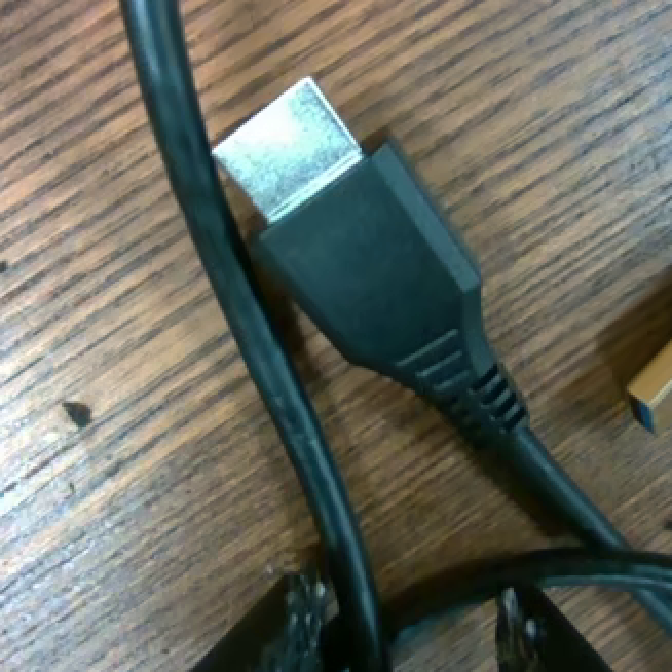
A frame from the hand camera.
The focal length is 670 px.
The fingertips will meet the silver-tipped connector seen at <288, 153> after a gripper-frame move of 0.5 inches to the left, 2.4 inches up and 0.3 inches forward.
